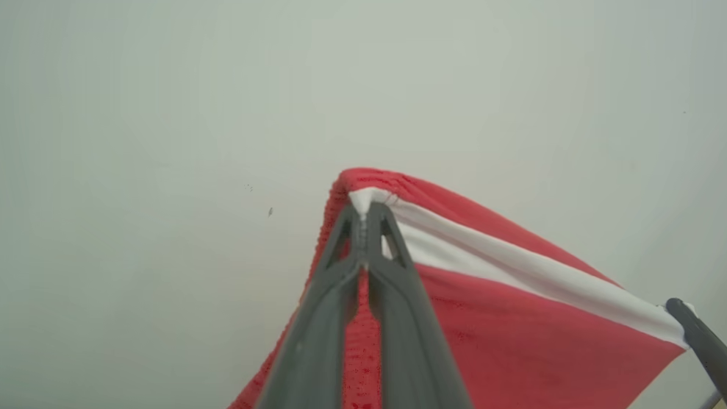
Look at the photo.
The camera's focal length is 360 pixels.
What's the distance between point (389, 129) and point (101, 275)?
(a) 165 mm
(b) 319 mm
(c) 85 mm
Answer:
b
Point (706, 1): less than 800 mm from camera?
(a) Yes
(b) No
Answer:
a
depth from camera for point (284, 301)
(a) 590 mm
(b) 410 mm
Answer:
b
Depth estimate for point (281, 317), please.
(a) 99 mm
(b) 48 mm
(c) 203 mm
(d) 417 mm
Answer:
d
Next: point (103, 256) or point (609, 105), which is closer to the camera?
(a) point (609, 105)
(b) point (103, 256)
Answer:
b
